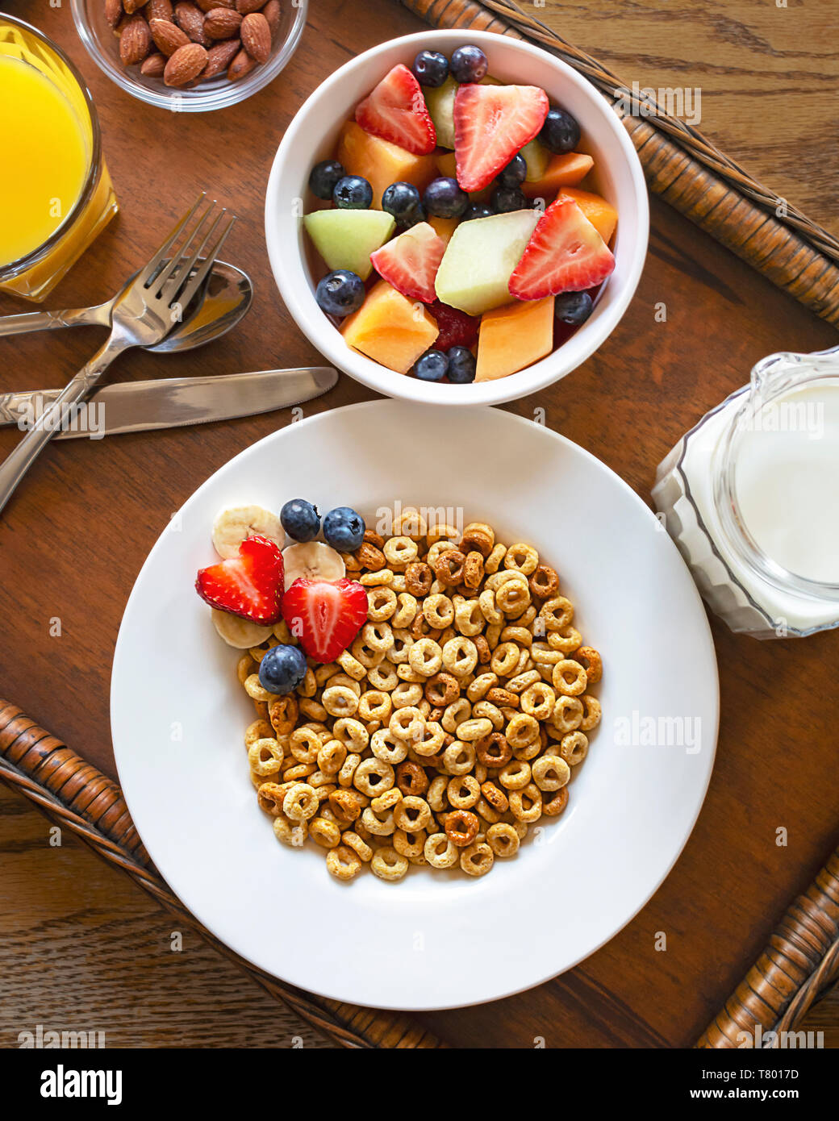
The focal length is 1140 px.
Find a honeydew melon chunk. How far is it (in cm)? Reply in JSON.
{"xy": [483, 260], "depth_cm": 42.8}
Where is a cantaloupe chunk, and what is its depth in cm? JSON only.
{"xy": [390, 327], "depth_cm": 43.3}
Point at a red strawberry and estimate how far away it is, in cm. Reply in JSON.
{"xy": [561, 255], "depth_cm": 42.2}
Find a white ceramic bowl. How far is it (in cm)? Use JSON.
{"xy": [322, 145], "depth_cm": 44.2}
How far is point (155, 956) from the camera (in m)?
0.49
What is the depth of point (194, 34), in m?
0.45
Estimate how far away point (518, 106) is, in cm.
42.4
